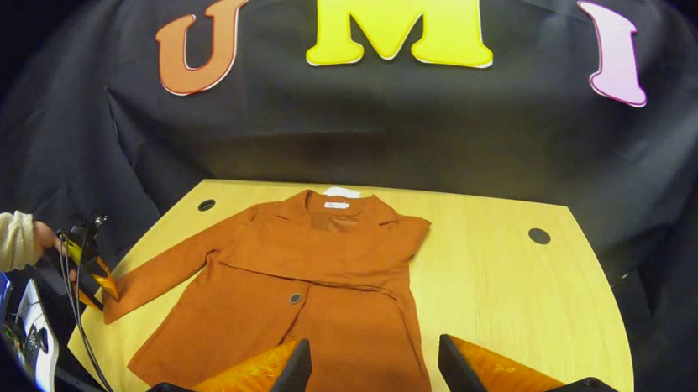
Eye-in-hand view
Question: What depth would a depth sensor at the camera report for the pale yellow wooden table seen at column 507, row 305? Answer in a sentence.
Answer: In camera coordinates, the pale yellow wooden table seen at column 507, row 305 has a depth of 13.6 inches.

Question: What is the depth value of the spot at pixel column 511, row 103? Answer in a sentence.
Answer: The distance from the camera to the spot at pixel column 511, row 103 is 17.2 inches.

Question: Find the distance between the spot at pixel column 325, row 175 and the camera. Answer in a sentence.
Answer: The estimated depth of the spot at pixel column 325, row 175 from the camera is 27.8 inches.

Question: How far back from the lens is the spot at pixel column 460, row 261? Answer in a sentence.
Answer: From where the picture was taken, the spot at pixel column 460, row 261 is about 17.6 inches away.

